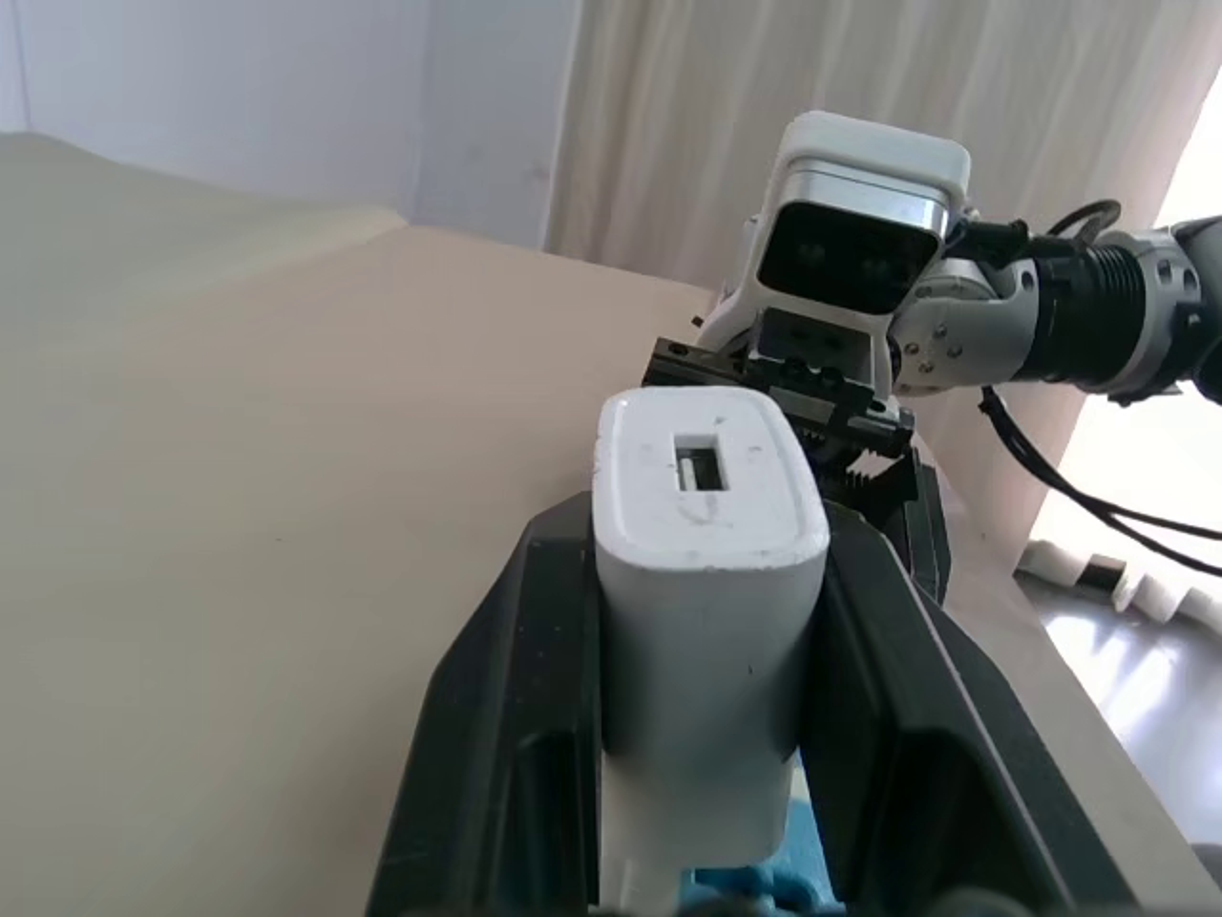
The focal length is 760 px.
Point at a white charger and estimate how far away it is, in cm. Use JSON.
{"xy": [705, 614], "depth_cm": 6.8}
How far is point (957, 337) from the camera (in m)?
0.272
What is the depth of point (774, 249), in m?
0.191
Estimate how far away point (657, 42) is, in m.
1.265
